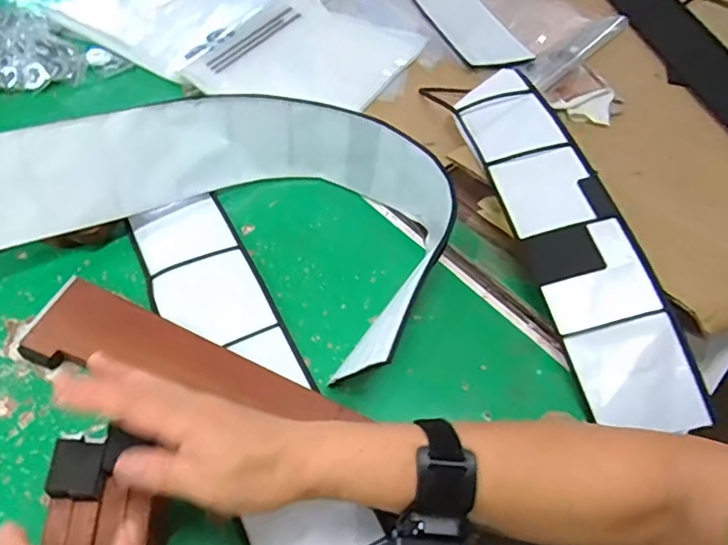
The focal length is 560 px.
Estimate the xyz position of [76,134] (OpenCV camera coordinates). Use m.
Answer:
(-0.267, -0.128, 0.501)

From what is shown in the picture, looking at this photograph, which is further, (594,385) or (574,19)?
(574,19)

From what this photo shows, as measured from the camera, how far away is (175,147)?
0.562 metres

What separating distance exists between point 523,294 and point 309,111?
0.278 metres

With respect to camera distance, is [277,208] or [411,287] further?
[277,208]

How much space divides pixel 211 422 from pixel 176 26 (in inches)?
27.39

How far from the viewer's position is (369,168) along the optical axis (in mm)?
602

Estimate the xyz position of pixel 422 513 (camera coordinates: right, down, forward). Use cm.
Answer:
(3.5, 14.5, 34.1)

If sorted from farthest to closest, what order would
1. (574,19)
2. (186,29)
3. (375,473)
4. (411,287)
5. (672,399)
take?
1. (574,19)
2. (186,29)
3. (672,399)
4. (411,287)
5. (375,473)

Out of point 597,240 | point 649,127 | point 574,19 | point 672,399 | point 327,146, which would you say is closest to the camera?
point 672,399

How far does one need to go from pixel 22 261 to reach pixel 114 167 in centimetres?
13.2

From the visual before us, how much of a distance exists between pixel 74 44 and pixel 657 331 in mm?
806

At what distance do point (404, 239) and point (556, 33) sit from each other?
555mm

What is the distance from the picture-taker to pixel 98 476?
33.5 cm

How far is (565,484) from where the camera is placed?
334 mm

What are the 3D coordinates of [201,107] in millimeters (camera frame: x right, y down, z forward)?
(-163, -166, 553)

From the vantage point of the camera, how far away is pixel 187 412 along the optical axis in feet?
1.059

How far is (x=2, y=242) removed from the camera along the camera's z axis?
0.485m

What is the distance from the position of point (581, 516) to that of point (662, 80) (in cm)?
66.1

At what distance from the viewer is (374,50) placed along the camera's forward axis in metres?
0.819

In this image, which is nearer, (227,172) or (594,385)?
(594,385)

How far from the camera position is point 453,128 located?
68.4cm

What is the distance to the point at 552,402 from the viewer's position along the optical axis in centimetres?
48.9
